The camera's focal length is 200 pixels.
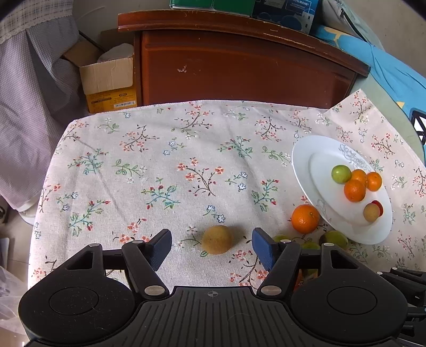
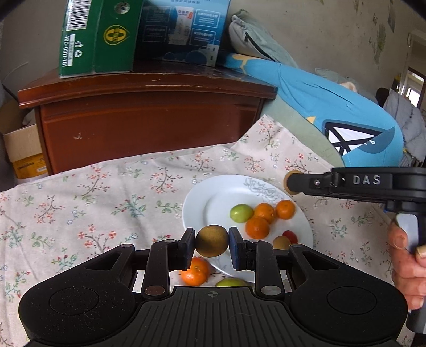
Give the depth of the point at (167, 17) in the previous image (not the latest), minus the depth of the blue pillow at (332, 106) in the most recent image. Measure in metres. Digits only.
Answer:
-0.109
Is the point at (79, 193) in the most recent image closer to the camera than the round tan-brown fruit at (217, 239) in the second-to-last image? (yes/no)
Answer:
No.
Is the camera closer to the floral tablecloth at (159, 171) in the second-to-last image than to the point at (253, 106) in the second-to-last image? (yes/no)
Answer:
Yes.
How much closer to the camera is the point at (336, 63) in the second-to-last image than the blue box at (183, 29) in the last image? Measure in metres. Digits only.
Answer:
0.124
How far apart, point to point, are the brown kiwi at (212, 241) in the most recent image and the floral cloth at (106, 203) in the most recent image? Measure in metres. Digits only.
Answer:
0.205
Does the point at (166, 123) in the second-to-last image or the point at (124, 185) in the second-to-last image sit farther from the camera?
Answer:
point at (166, 123) in the second-to-last image
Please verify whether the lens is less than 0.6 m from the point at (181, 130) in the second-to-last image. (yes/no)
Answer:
Yes.
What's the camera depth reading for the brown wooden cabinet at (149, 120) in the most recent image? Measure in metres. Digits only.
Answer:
0.318
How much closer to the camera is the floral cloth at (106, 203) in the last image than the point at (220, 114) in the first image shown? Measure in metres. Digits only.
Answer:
0.042
